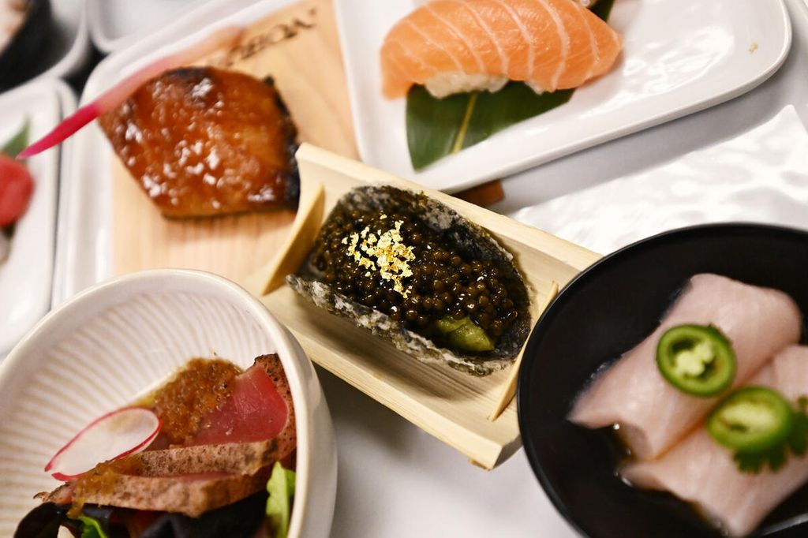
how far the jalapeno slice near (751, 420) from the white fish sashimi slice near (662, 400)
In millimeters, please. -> about 23 millimeters
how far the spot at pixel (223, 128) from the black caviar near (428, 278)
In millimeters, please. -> about 119 millimeters
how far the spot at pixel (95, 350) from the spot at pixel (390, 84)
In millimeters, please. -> about 153 millimeters
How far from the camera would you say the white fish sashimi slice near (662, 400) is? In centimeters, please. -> about 19.4 centimeters
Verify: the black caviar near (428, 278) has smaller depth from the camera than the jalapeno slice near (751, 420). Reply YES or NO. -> NO
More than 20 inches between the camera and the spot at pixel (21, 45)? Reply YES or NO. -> NO
